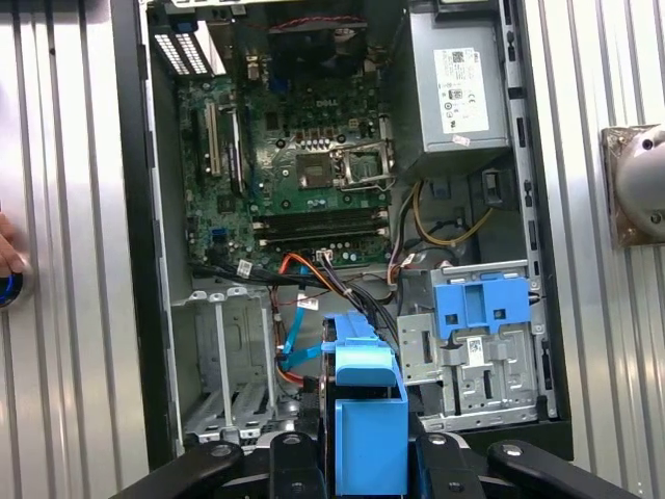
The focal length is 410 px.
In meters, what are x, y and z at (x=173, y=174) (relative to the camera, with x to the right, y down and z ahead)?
(-0.174, -0.089, 0.455)

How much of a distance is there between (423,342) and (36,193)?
0.493 metres

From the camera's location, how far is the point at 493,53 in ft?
1.230

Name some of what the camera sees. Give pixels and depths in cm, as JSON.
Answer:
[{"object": "blue latch", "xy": [483, 306], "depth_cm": 35.5}, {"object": "grey power supply", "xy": [457, 84], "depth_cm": 37.2}, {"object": "motherboard", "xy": [302, 146], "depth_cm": 50.3}, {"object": "bare metal drive cage", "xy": [223, 355], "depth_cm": 35.6}]

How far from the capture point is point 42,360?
1.638 ft

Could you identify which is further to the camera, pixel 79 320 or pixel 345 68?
pixel 79 320

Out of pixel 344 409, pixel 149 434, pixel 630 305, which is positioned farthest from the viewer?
pixel 630 305

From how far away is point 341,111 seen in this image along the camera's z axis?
20.00 inches

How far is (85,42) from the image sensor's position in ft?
1.694

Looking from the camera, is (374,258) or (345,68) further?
(374,258)

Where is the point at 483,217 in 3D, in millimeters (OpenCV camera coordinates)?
(168, -40, 450)

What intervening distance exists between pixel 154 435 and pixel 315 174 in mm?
324

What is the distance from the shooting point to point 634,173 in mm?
510

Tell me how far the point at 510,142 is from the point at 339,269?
23.7 cm

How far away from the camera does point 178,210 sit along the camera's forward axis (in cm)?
46.5

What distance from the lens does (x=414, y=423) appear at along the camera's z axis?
0.129m

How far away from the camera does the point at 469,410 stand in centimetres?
35.9

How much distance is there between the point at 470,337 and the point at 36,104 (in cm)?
57.5
